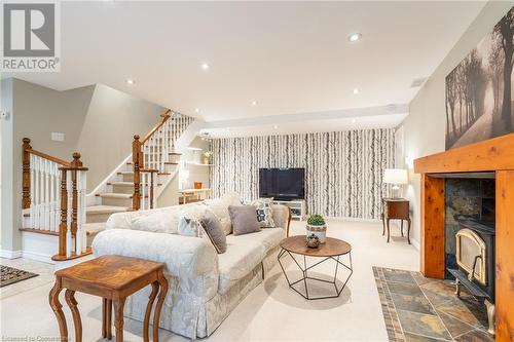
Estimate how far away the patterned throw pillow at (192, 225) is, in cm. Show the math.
Edge pixels: (177, 230), (204, 230)
Physical span ≈ 22.7 cm
Span in the image = 204 − 177 = 27 px
Focal length ≈ 250 px
Depth = focal length × physical span / span in the image = 250 × 22.7 / 27 = 210.2 cm
